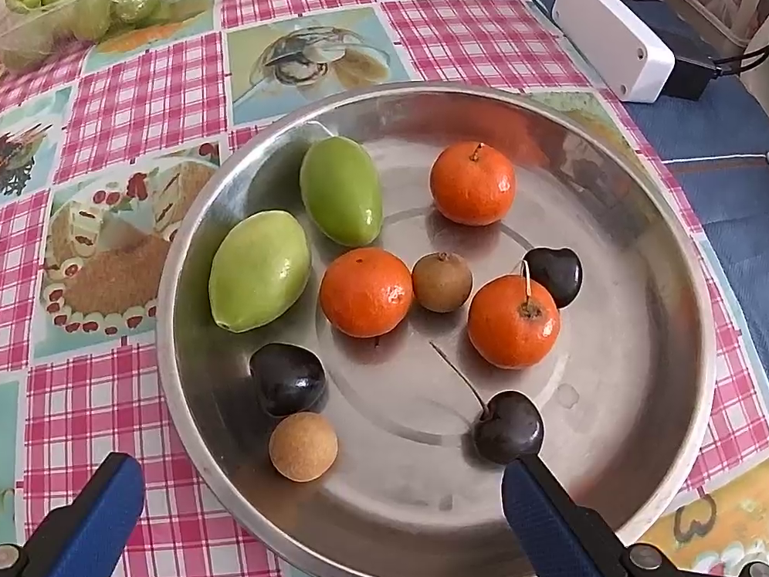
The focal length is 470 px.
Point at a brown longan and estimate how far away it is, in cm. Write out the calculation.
Position in the image: (442, 281)
Edge pixels: (442, 252), (442, 313)
Size in the image = 313 - 252 = 61 px
True size ~ 2.4 cm
Distance from the camera = focal length * true size / size in the image = 470 * 2.4 / 61 = 18.5 cm
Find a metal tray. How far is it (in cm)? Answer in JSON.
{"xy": [616, 262], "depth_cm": 19.4}
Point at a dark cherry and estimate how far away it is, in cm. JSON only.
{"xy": [508, 425], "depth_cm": 15.9}
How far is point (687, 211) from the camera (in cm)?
20.7
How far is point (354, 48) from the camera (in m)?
0.283
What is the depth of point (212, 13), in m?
0.321
